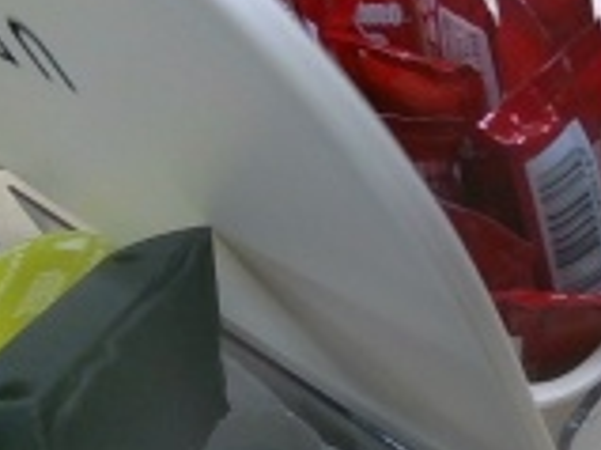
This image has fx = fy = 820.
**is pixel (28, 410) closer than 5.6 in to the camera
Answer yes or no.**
yes

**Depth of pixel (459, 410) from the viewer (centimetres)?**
It's roughly 9.4 cm from the lens.

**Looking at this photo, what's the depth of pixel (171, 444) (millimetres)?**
It's 88 mm away.

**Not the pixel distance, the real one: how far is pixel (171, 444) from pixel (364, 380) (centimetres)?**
About 2.8 cm, straight-line.

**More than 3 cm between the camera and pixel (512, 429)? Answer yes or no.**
yes

